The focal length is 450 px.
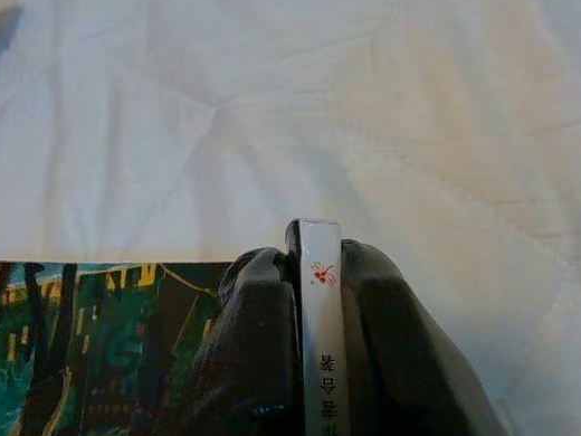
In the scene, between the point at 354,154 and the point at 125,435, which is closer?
the point at 125,435

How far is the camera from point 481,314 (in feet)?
0.38

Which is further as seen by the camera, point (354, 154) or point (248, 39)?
point (248, 39)

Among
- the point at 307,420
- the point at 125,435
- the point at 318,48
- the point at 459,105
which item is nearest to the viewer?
the point at 307,420

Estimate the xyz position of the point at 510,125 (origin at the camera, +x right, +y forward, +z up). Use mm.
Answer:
(66, 139, 28)

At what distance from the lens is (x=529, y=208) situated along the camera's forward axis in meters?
0.13

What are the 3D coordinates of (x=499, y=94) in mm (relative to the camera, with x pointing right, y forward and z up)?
(65, 145, 39)

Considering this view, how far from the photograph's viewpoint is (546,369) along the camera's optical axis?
0.355 ft

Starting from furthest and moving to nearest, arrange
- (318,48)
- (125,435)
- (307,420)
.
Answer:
(318,48) → (125,435) → (307,420)

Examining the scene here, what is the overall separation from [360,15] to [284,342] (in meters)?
0.15

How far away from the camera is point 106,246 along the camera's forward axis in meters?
0.15

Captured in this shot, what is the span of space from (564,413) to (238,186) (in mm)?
107

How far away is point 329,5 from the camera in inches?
7.15

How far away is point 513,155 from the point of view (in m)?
0.14

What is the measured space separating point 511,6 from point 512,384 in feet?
0.41

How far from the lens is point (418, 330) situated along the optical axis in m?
0.06

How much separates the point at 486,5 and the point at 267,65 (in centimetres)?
8.0

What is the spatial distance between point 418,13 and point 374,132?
5.4 cm

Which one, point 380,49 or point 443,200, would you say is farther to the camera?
point 380,49

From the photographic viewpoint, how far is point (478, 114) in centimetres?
14.4

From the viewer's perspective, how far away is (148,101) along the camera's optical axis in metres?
0.18

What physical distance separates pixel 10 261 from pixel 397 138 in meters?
0.14

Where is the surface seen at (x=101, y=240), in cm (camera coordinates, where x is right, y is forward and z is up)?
(-6.5, 15.3, -0.8)
